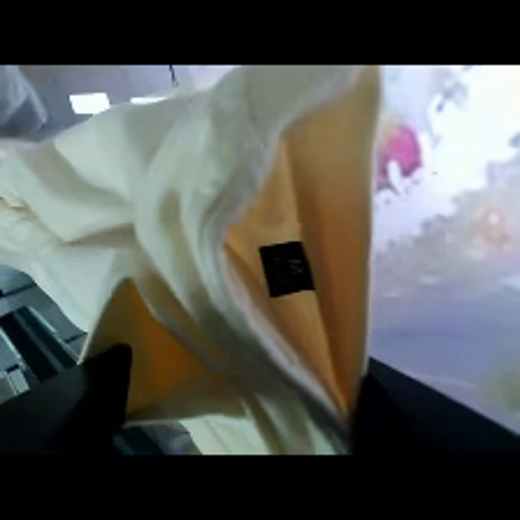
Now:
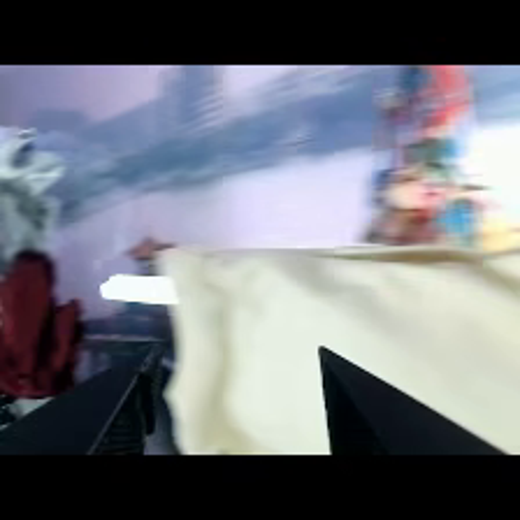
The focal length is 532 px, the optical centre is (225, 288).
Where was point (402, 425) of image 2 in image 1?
on the gripper
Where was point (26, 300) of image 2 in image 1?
out of view
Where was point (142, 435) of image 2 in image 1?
on the gripper
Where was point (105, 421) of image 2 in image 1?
on the gripper
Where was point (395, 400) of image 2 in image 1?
on the gripper
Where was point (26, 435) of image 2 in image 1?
on the gripper
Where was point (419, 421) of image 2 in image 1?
on the gripper
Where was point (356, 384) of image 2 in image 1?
on the gripper
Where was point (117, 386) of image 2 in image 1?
on the gripper
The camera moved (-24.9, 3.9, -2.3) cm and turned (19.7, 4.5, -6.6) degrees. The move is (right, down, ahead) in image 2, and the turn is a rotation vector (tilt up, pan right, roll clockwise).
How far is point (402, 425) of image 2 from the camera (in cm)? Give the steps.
Same point in image 1: it moves with the camera, so can't triangulate
Estimated depth ≈ 11.1 cm
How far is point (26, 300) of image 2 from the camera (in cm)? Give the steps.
Same point in image 1: out of view, so can't triangulate
Estimated depth ≈ 68.6 cm
